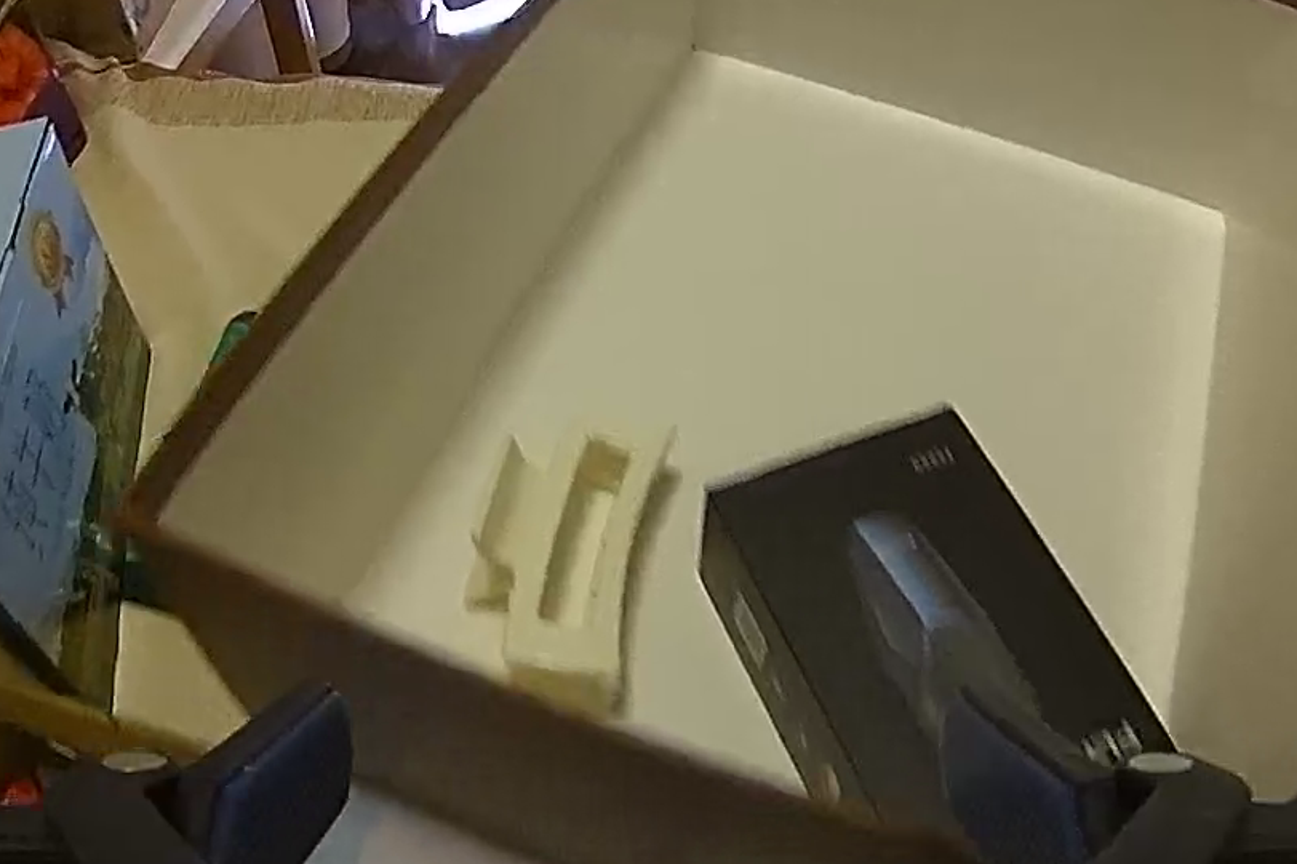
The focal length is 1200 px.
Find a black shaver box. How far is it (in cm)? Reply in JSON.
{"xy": [883, 586], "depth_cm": 30.1}
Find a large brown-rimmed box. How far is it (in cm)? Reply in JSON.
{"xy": [1025, 167], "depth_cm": 46.8}
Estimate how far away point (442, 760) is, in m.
0.26
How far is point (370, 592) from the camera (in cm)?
34.4
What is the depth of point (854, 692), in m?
0.28
